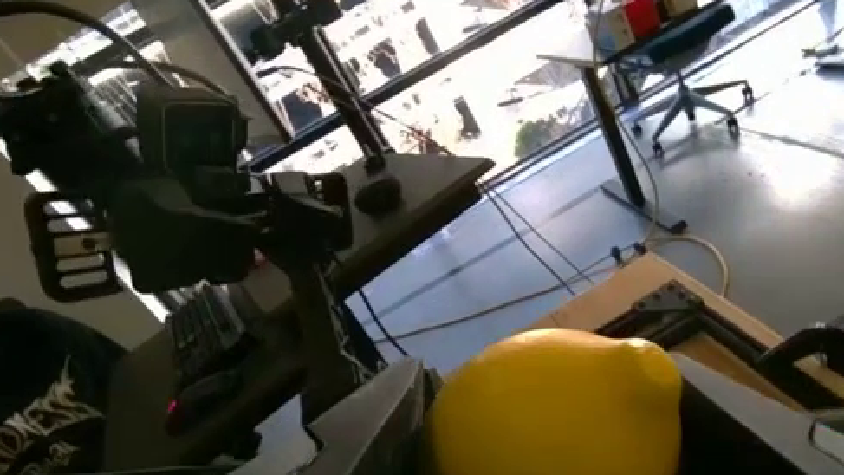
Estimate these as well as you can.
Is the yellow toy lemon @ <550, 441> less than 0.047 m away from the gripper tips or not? Yes
